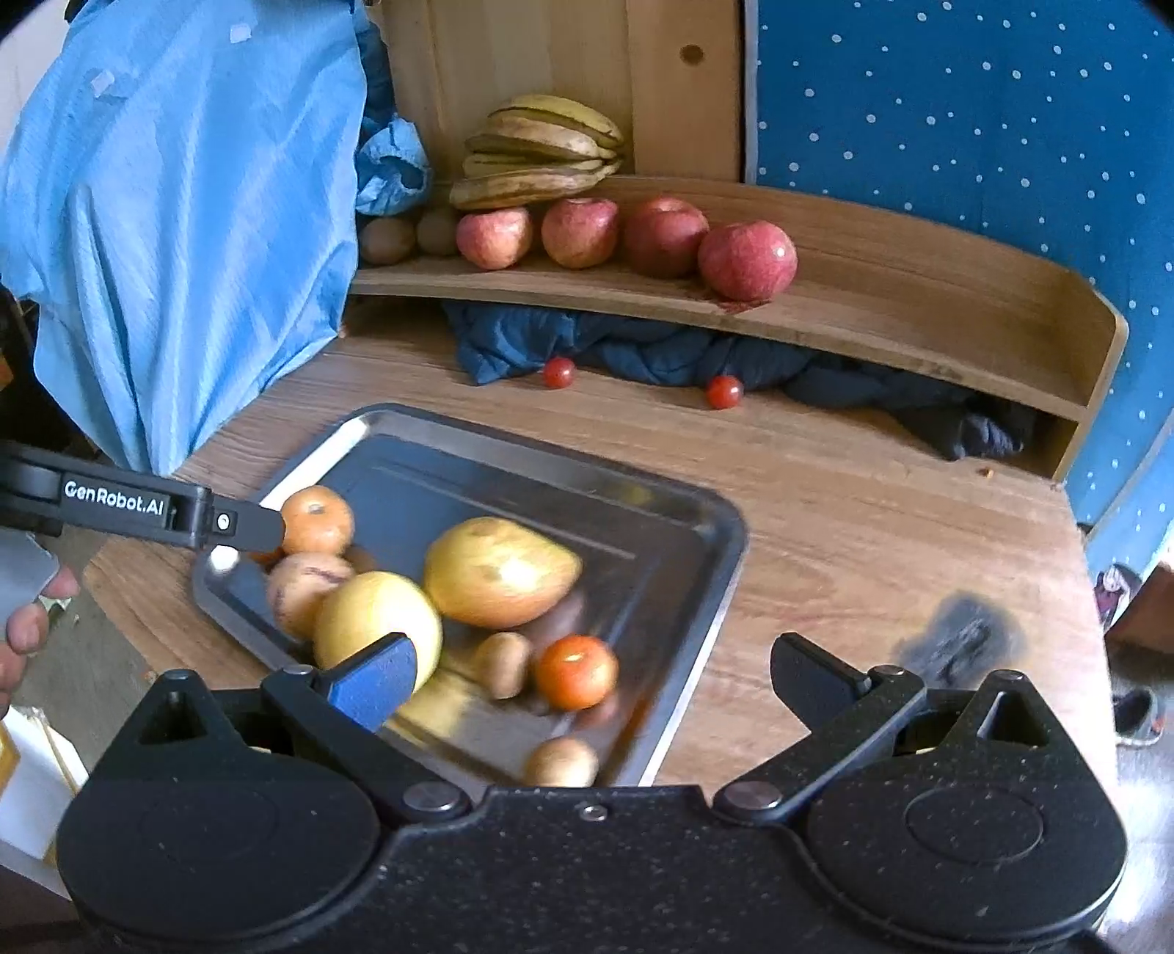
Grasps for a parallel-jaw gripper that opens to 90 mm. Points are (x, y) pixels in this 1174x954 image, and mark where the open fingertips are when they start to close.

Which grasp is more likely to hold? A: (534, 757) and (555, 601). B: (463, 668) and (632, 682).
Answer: B

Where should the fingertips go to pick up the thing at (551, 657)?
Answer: [[457, 674], [637, 678]]

